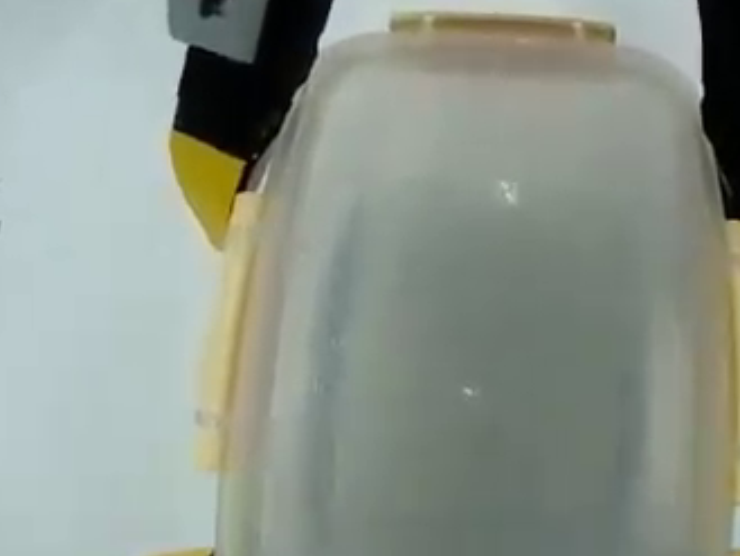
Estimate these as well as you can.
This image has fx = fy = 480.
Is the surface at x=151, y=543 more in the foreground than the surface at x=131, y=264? Yes
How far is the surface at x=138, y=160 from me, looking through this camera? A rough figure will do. 23 cm
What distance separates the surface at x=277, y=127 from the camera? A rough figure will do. 11 cm
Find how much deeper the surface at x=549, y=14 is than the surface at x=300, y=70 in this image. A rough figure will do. 10 cm
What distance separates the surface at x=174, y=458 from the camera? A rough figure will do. 17 cm
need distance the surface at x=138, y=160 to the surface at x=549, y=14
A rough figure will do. 22 cm
